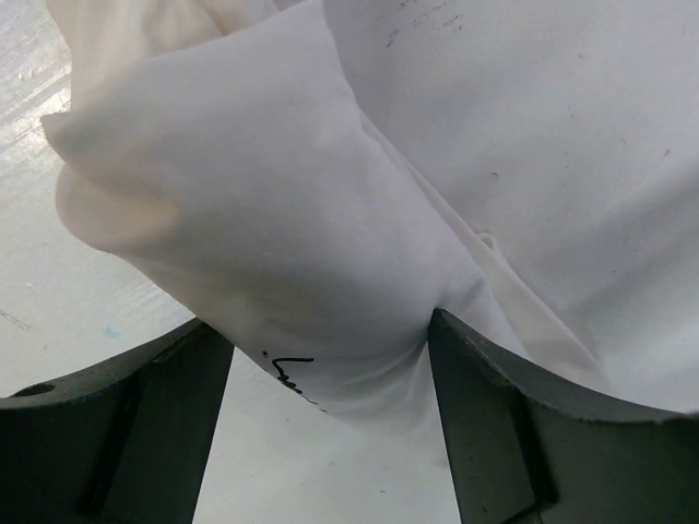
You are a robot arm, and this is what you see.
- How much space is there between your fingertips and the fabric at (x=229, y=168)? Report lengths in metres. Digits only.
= 0.063
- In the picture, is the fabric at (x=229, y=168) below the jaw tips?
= no
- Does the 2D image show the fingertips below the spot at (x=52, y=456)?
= no
